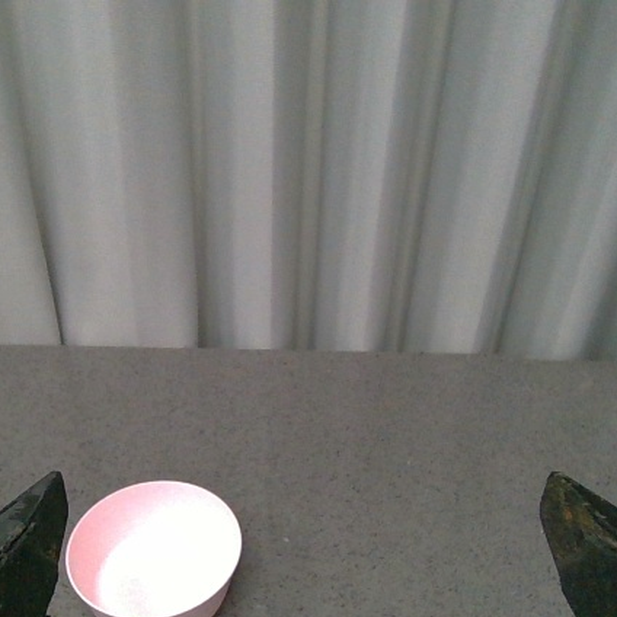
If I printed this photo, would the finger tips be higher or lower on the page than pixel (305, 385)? lower
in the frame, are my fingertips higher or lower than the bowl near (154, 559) higher
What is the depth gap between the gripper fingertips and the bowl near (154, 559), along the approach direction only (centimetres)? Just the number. 23.3
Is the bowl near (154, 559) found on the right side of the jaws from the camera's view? no
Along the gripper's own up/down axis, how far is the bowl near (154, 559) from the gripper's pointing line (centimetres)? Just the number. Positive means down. +29.1
